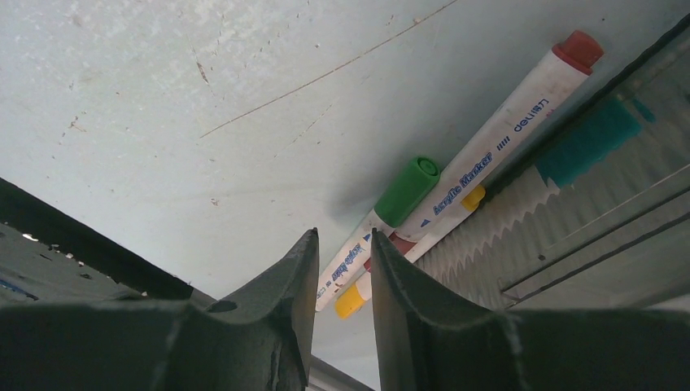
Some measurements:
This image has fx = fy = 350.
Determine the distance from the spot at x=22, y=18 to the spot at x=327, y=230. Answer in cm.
about 12.7 centimeters
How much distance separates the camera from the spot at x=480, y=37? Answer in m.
about 0.100 meters
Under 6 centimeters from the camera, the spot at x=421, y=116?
no
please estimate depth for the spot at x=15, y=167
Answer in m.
about 0.145 meters
